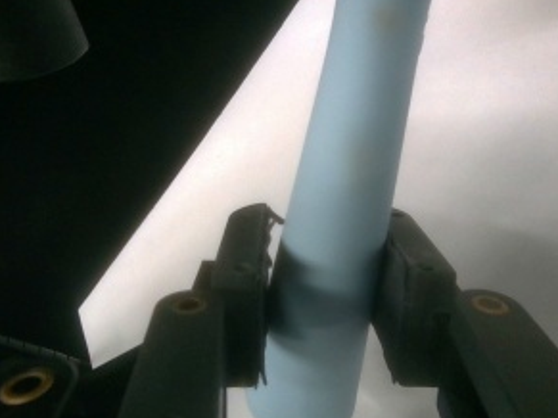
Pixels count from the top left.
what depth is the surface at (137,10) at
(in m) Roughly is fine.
0.46 metres
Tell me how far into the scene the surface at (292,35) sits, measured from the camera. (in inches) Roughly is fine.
16 inches
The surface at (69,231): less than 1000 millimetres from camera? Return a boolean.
true
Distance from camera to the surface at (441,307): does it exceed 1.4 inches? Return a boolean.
true
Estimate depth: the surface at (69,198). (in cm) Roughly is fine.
49 centimetres
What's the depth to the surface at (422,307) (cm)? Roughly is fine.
7 centimetres
